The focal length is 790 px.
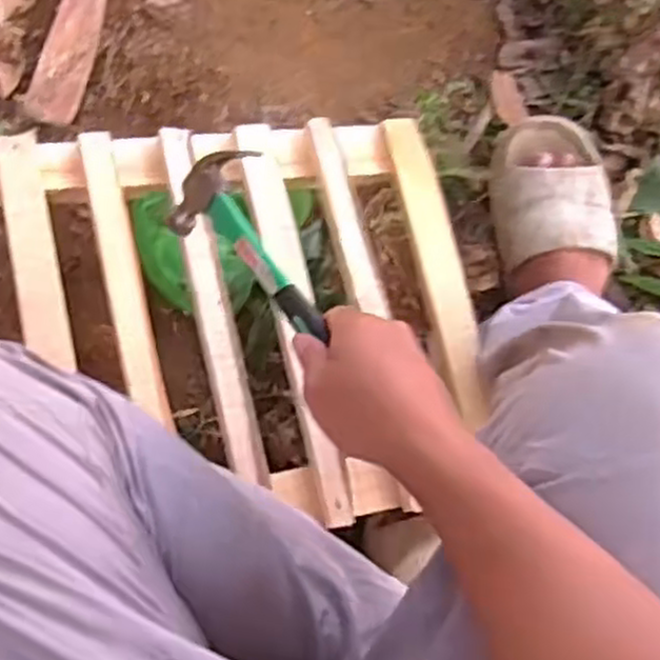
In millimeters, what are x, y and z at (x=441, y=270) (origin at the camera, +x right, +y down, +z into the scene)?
(104, -58, 836)

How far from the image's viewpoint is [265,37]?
100.9cm

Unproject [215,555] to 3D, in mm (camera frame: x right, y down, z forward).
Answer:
(-82, 157, 531)

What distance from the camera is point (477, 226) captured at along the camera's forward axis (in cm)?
99.8

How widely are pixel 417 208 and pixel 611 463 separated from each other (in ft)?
1.47

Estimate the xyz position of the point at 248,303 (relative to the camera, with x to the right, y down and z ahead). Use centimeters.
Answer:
(-8.6, -2.4, 78.8)

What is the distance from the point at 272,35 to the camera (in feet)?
3.34

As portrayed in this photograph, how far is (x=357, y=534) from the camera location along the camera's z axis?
0.81 m

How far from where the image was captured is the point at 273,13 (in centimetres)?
103.7

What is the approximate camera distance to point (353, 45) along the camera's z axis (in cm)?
109.0

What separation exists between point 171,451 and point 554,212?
0.56 metres

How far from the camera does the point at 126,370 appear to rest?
0.67 meters

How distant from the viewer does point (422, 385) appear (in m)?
0.47

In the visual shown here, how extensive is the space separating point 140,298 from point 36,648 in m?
0.36

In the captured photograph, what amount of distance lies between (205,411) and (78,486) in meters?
0.29

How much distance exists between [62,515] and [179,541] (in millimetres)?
96

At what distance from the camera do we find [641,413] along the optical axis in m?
0.46
